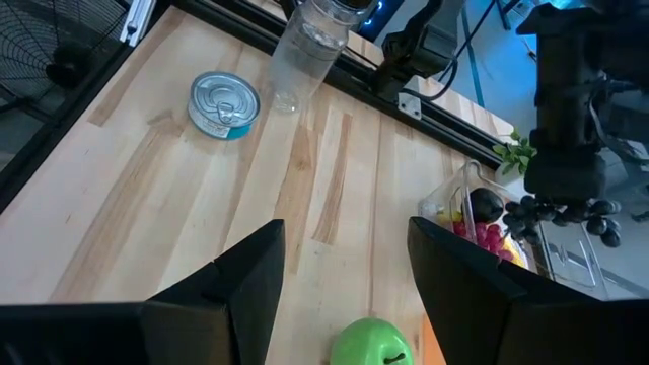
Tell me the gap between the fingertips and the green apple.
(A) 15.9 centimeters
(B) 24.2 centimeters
(B)
